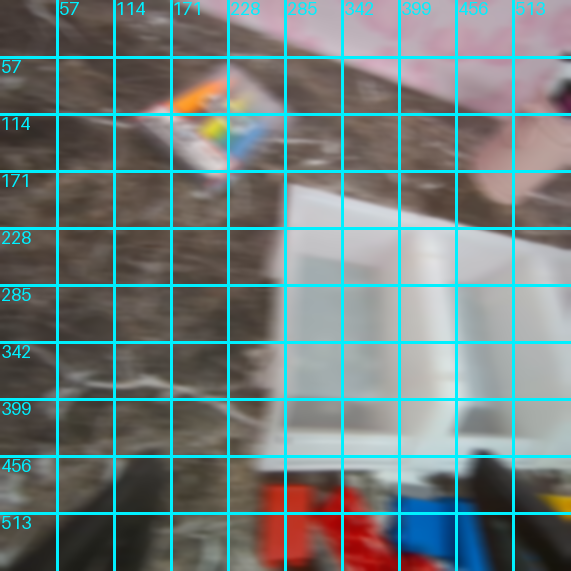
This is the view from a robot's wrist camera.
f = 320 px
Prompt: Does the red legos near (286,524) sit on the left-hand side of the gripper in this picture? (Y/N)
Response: Y

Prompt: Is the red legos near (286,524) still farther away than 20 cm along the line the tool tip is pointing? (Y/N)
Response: N

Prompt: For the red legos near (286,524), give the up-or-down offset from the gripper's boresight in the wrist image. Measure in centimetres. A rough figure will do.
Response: down 14

